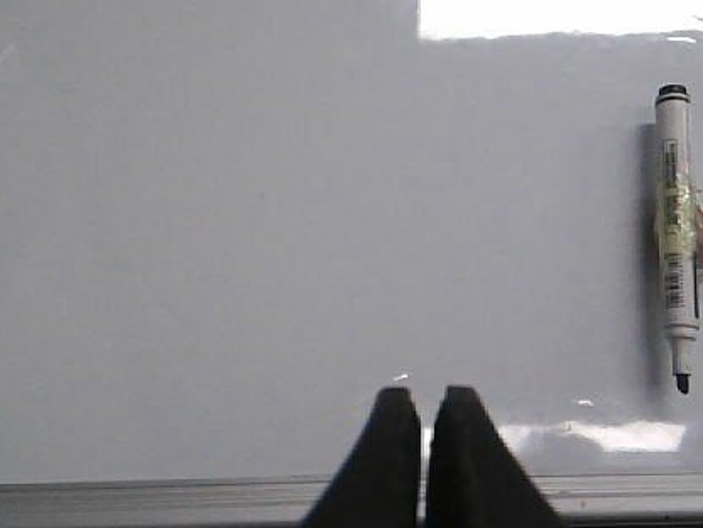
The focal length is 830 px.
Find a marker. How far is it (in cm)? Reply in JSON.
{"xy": [675, 197], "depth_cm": 35.7}
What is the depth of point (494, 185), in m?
0.379
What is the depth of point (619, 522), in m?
0.333
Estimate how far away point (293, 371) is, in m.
0.344
